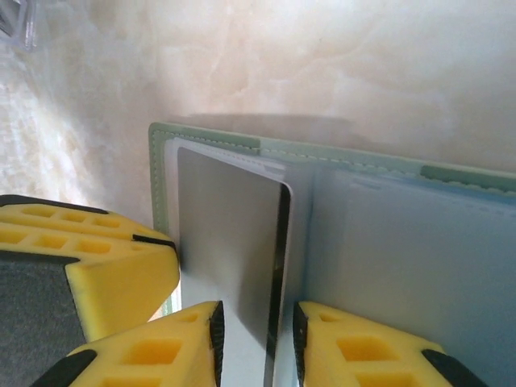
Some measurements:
Q1. Does reaching the grey-green bifold card holder near [398, 242] mean moving the hand left or right?
A1. Right.

Q2. In the robot's wrist image, does the tool tip move up or down to aim at the grey-green bifold card holder near [398, 242]?
A2. Up.

